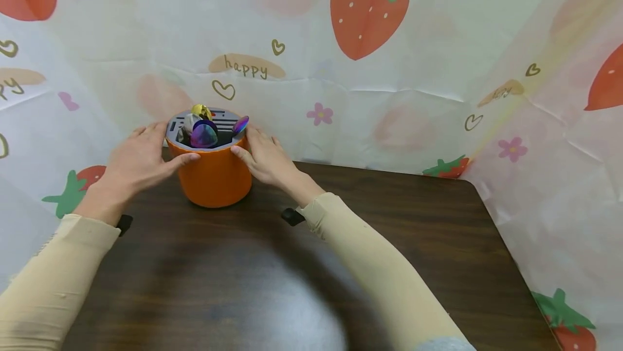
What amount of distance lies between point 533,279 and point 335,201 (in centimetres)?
49.7

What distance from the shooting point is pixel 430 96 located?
1.834ft

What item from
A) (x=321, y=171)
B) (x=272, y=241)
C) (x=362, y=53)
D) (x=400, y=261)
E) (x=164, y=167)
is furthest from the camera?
(x=321, y=171)

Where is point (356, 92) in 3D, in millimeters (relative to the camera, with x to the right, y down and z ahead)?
(94, -211, 571)

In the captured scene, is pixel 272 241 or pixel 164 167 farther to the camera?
pixel 272 241

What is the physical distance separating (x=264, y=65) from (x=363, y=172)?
1.404 ft

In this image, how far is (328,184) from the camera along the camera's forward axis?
28.06 inches

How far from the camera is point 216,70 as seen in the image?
0.534 m

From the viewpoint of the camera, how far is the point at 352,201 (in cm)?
66.6

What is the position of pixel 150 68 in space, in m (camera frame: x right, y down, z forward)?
(-0.364, -0.262, 0.553)

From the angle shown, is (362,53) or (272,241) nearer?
(362,53)

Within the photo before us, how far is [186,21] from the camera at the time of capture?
19.11 inches

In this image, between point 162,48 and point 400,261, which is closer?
point 400,261

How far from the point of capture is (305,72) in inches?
21.48

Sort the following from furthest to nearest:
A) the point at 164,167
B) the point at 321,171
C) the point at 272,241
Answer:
the point at 321,171, the point at 272,241, the point at 164,167

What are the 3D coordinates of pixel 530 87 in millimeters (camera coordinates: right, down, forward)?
(495, -224, 573)

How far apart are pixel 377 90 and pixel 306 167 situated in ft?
1.069

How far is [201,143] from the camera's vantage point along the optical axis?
17.86 inches

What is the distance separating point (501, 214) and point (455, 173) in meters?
0.172

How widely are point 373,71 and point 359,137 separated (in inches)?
7.55

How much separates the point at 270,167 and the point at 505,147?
621 millimetres

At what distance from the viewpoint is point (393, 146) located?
0.682m

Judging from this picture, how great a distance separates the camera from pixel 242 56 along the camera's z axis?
0.505 meters
